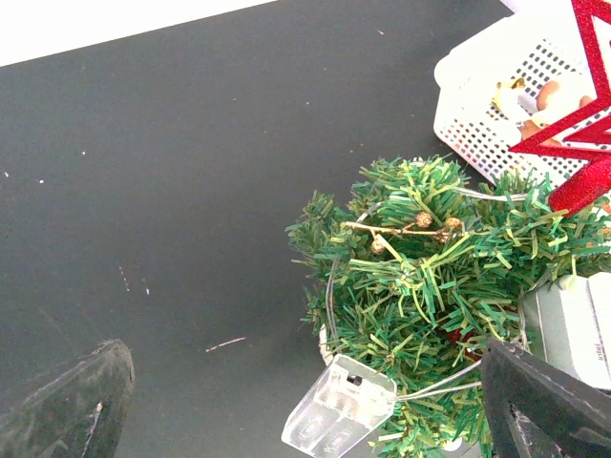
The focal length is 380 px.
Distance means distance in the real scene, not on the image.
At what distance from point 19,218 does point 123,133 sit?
0.158 metres

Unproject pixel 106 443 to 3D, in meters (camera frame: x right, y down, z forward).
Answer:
(-0.045, 0.047, 0.083)

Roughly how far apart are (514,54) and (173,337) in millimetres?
651

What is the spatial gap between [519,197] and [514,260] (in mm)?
36

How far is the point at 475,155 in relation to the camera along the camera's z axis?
512mm

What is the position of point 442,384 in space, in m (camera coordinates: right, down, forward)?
(0.062, 0.069, 0.169)

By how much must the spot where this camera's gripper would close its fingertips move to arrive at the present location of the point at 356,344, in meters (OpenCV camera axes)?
(0.024, 0.022, 0.087)

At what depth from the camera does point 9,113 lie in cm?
47.7

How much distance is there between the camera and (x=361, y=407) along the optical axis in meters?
0.171

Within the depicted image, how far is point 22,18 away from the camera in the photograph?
47.7 cm

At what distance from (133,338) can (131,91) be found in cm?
34.3

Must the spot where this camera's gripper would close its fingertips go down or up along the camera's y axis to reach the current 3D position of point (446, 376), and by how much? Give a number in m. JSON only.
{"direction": "down", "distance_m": 0.036}

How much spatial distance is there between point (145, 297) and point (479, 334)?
0.345 meters

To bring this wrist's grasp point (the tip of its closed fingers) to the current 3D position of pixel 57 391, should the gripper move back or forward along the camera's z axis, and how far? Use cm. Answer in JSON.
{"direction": "back", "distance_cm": 2.8}

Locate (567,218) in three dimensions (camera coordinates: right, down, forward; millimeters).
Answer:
(99, -5, 141)

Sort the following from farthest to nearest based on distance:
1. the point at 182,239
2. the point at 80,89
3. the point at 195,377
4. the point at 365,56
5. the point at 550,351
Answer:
the point at 365,56, the point at 80,89, the point at 182,239, the point at 195,377, the point at 550,351

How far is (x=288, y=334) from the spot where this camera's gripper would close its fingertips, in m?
0.318

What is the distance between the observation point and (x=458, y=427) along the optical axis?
0.176m

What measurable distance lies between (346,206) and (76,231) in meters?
0.319

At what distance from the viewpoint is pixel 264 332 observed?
401mm

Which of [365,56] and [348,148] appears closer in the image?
[348,148]

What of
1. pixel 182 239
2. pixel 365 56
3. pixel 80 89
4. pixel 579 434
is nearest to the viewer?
pixel 579 434

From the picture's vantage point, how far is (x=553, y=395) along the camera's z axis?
0.067 meters

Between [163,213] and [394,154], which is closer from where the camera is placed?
[163,213]

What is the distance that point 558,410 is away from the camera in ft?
0.216

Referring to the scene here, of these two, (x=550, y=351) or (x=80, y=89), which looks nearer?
(x=550, y=351)

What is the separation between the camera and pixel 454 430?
182 mm
